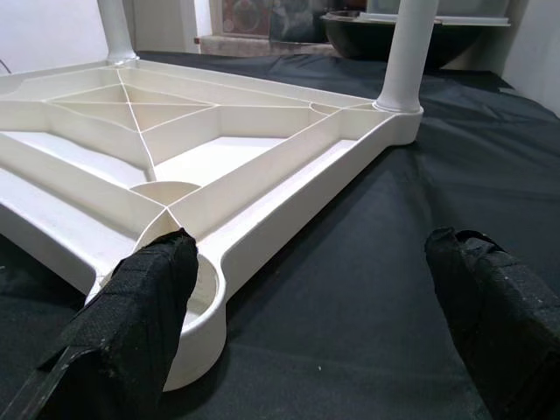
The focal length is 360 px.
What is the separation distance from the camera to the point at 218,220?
244 millimetres

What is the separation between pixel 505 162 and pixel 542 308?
350 mm

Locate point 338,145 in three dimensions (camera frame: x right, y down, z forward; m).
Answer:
(0.062, -0.067, 0.387)

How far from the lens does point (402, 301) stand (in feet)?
0.636

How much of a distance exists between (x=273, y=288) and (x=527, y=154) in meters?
0.331

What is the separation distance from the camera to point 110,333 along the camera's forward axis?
0.060 m

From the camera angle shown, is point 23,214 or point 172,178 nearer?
point 23,214

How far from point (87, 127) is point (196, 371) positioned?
305 millimetres

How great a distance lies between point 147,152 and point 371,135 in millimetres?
196

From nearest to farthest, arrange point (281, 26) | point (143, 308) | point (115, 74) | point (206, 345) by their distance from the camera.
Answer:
point (143, 308) < point (206, 345) < point (115, 74) < point (281, 26)

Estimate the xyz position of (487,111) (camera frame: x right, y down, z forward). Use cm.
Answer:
(29.2, -13.6, 50.5)

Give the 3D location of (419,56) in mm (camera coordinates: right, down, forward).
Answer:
(140, -152, 360)

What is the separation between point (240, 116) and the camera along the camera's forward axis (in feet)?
1.307

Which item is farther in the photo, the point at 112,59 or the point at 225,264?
the point at 112,59

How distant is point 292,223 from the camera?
0.228 m

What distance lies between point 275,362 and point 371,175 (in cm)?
21.5

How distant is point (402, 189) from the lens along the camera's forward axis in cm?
30.7

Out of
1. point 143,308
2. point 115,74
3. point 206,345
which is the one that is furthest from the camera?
point 115,74

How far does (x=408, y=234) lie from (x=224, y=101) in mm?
314

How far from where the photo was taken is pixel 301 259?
0.736ft

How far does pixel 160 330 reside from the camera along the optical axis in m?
0.078

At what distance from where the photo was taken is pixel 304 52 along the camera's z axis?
1.139 meters
